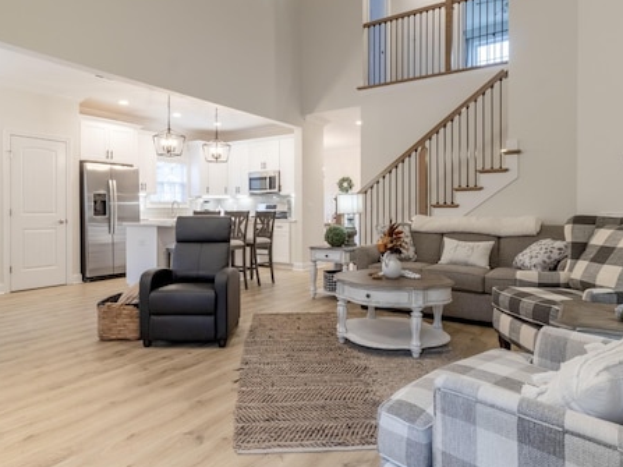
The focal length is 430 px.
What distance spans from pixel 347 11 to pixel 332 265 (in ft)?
13.1

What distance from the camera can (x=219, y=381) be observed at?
2.62 metres

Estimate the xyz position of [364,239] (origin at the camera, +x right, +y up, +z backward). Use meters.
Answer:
(0.72, -0.08, -6.06)

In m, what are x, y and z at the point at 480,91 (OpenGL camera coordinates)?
(1.90, 1.61, -5.08)

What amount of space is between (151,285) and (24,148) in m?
3.79

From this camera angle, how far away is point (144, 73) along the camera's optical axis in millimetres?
4402

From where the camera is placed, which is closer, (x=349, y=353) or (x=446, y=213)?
(x=349, y=353)

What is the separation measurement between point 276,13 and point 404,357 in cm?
558

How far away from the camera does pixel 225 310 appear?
10.6ft

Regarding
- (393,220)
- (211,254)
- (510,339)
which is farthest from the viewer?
(393,220)

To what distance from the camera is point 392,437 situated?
123cm

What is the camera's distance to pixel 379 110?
6.40 metres

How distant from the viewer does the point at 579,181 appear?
417 centimetres

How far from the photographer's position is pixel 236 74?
18.8ft

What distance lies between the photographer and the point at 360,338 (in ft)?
10.8

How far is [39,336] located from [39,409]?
1530 millimetres

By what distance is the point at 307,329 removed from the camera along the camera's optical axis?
12.2 feet

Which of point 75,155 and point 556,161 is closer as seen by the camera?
point 556,161

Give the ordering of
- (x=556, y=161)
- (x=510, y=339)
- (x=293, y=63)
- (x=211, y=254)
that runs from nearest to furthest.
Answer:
(x=510, y=339), (x=211, y=254), (x=556, y=161), (x=293, y=63)

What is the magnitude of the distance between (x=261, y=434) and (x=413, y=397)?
0.95m

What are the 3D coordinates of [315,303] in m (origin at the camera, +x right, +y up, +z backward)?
(0.04, -0.78, -4.85)

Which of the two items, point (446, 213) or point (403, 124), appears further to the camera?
point (403, 124)

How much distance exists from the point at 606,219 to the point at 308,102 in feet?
15.4
